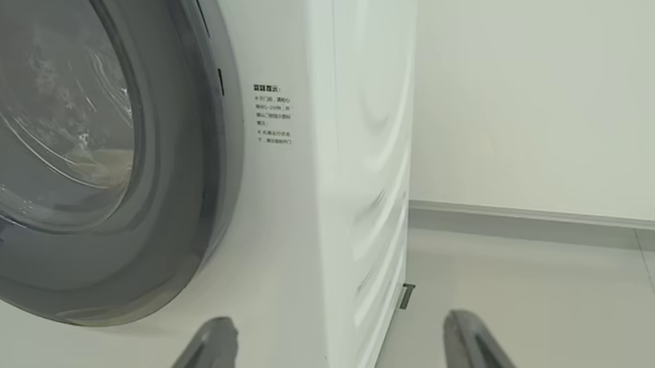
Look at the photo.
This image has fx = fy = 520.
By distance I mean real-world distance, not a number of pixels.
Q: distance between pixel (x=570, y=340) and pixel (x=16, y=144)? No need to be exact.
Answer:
83 centimetres
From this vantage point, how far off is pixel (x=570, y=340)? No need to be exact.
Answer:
82 centimetres
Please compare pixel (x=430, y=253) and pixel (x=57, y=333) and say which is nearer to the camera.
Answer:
pixel (x=57, y=333)
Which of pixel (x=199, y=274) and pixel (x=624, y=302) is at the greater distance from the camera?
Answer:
pixel (x=624, y=302)
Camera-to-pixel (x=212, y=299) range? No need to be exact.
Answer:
54 centimetres
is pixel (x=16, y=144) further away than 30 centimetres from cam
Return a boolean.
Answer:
true
